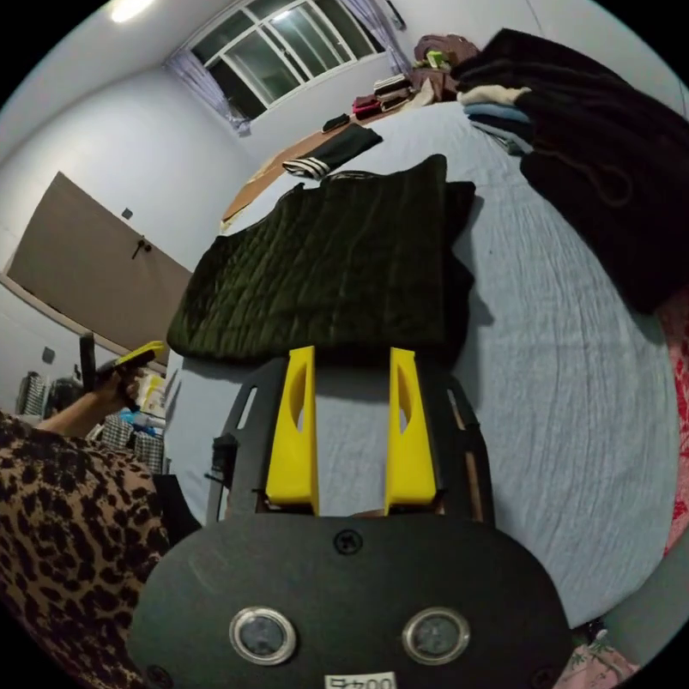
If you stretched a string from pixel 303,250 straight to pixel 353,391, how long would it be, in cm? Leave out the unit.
23.6
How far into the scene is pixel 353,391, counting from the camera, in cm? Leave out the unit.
25.6
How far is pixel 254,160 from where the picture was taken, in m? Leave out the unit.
2.995
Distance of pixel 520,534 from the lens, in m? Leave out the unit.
0.120
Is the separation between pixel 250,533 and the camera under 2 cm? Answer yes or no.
no
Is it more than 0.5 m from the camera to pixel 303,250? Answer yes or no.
no
